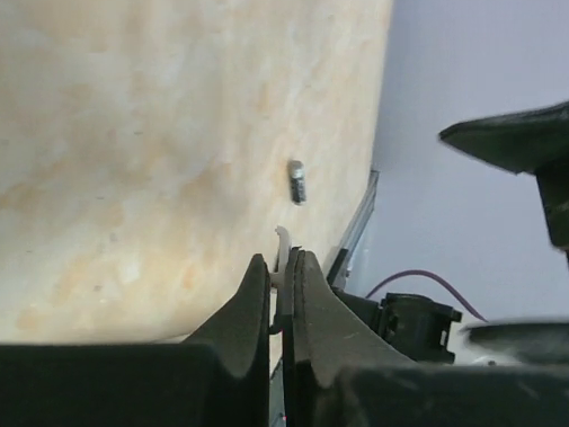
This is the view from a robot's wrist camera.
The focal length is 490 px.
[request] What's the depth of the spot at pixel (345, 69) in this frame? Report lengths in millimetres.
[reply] 459 millimetres or so.
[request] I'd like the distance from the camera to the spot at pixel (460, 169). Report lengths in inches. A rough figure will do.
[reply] It's roughly 30 inches from the lens.
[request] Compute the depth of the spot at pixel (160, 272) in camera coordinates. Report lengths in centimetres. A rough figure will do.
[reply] About 22 centimetres.
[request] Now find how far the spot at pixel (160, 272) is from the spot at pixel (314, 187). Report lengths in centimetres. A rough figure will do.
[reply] Around 25 centimetres.
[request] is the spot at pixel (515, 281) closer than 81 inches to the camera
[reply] yes
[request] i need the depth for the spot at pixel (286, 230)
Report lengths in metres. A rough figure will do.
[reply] The camera is 0.40 metres from the spot at pixel (286, 230).
